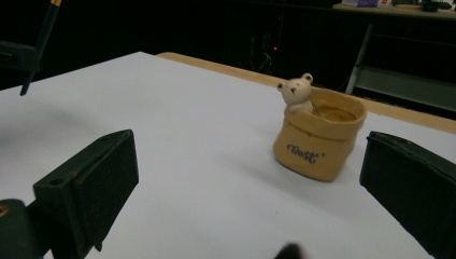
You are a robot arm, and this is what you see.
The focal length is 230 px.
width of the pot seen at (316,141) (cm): 7.2
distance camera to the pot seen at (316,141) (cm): 22.4
